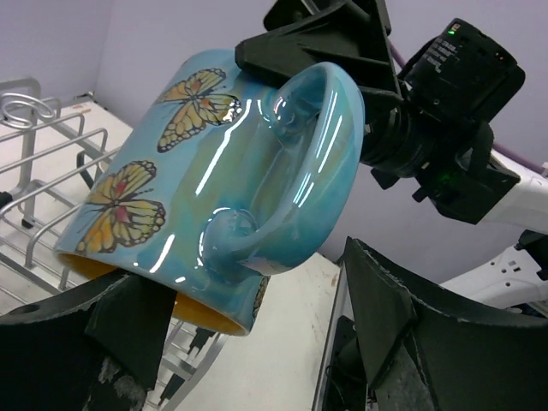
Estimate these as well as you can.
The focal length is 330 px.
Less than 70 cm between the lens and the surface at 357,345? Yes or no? Yes.
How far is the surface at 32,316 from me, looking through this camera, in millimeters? Approx. 72 mm.
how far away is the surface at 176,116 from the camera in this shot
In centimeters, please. Approx. 13.7 cm.
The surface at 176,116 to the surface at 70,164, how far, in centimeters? Approx. 58.3 cm.
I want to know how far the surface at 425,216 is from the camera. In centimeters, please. Approx. 72.3 cm.
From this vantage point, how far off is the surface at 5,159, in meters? Approx. 0.547 m.
